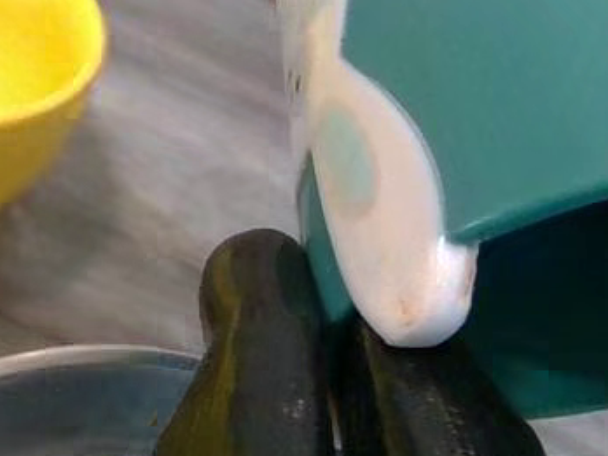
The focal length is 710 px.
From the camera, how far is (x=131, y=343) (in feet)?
0.603

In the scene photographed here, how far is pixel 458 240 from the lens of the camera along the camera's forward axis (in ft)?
0.221

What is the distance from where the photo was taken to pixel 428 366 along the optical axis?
0.069 meters

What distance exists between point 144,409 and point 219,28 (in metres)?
0.222

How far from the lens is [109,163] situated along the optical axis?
0.227 meters

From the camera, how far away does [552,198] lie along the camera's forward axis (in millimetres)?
64

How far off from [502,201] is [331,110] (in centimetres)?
2.7

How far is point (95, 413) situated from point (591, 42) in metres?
0.116

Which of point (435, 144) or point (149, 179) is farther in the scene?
point (149, 179)

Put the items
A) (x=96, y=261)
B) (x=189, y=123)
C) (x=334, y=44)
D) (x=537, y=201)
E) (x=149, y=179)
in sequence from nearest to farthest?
(x=537, y=201)
(x=334, y=44)
(x=96, y=261)
(x=149, y=179)
(x=189, y=123)

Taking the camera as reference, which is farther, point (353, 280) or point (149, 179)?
point (149, 179)

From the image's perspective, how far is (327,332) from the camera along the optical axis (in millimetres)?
83

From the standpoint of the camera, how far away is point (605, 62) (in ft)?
0.229

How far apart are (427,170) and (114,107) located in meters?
0.197

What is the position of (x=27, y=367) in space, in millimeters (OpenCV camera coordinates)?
(-53, 27, 131)

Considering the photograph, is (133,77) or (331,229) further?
(133,77)

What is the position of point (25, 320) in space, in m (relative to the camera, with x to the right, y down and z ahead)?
(-0.069, 0.023, 0.172)

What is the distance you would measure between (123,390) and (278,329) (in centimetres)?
8.2

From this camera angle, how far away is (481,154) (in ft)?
0.226

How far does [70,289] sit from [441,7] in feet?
0.450

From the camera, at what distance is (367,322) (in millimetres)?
76

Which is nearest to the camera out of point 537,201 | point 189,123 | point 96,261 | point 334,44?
point 537,201

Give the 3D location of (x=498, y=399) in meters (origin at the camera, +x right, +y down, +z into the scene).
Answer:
(0.019, 0.017, 0.068)
